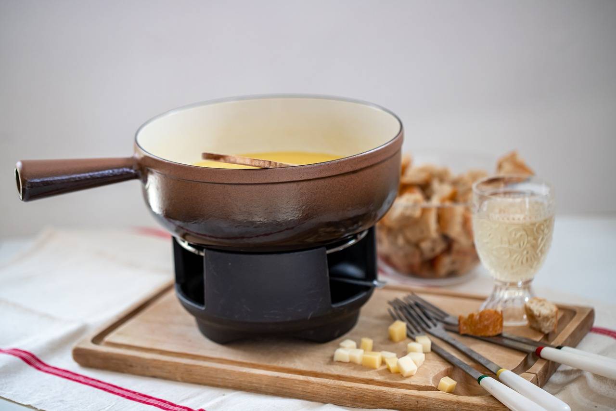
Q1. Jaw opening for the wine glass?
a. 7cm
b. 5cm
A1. a

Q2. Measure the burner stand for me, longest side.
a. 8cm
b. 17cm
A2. b

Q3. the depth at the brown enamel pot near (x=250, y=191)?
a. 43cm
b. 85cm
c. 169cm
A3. b

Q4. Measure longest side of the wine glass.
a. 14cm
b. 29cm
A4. a

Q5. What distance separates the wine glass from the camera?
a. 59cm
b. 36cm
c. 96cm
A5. c

